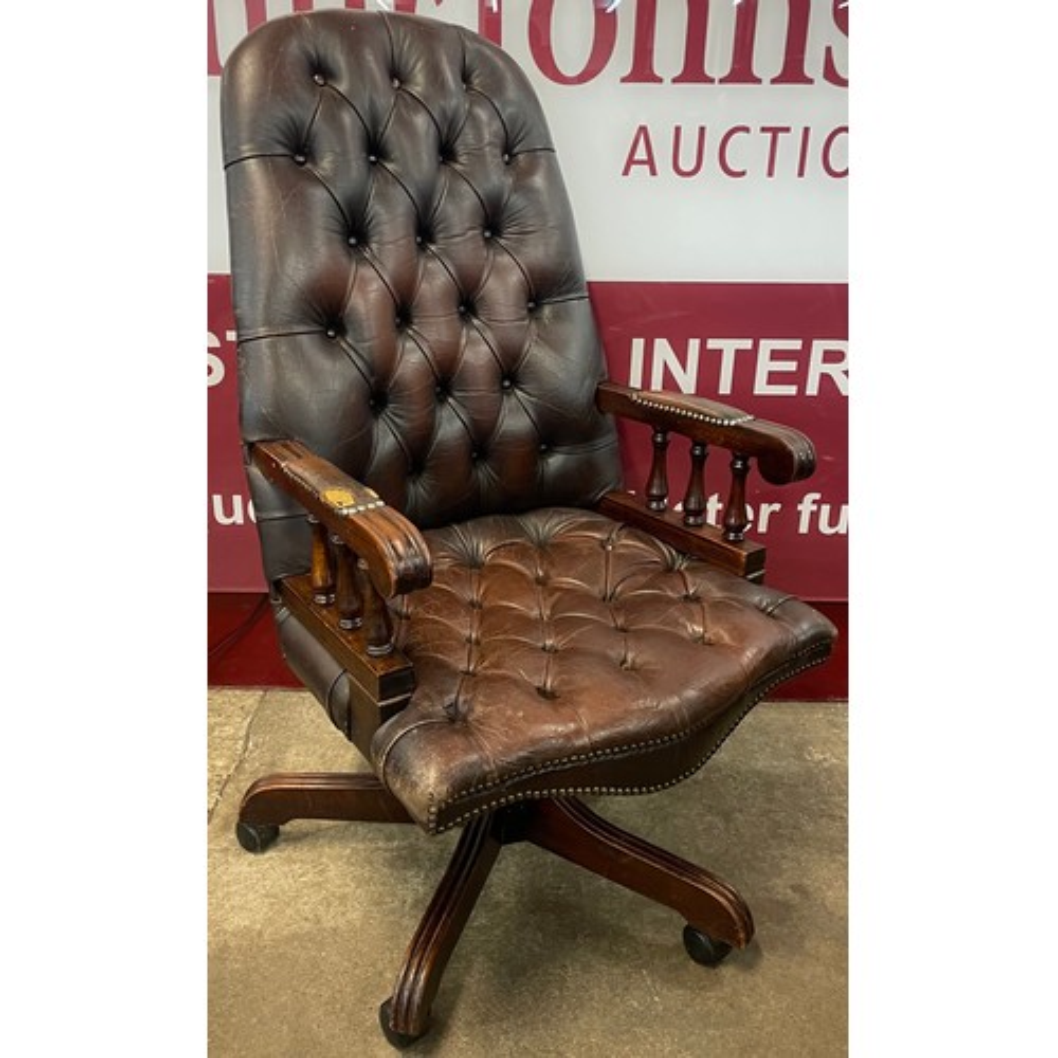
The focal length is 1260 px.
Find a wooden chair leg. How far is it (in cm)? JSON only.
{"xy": [441, 934], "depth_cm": 142.6}
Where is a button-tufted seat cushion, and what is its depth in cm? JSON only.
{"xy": [576, 665], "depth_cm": 133.1}
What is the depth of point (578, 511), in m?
1.690
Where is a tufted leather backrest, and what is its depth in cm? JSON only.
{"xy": [405, 274], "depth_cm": 156.4}
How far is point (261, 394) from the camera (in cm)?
144.4
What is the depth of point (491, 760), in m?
1.202
